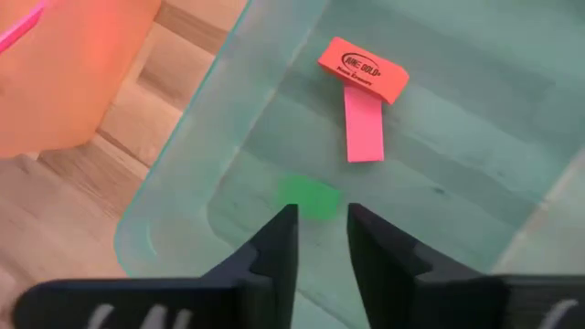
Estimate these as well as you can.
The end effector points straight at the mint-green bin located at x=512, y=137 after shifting 11.2cm right and 1.1cm up.
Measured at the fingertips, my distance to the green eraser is 8.0cm.
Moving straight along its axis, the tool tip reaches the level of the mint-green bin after 6.8cm.
